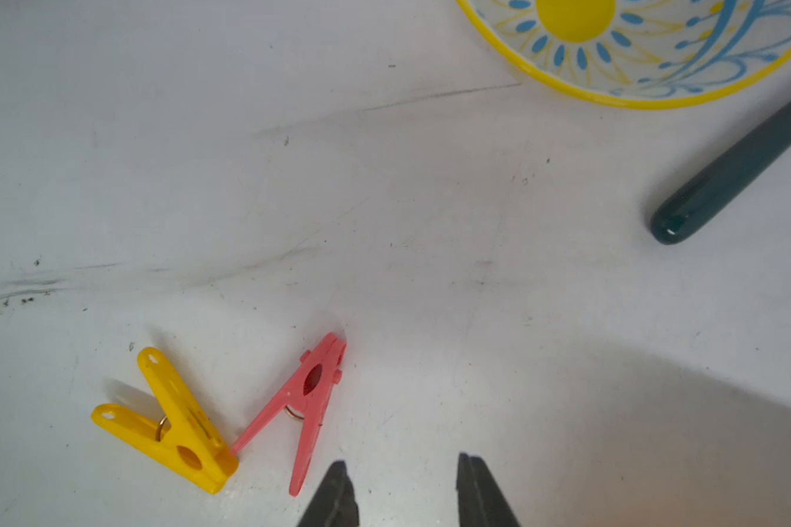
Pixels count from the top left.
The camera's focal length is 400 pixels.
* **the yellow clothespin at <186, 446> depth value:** 0.145 meters
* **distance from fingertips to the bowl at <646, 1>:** 0.184 meters
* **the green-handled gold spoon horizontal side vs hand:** right
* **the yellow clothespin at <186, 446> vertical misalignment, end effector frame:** 0.037 meters down
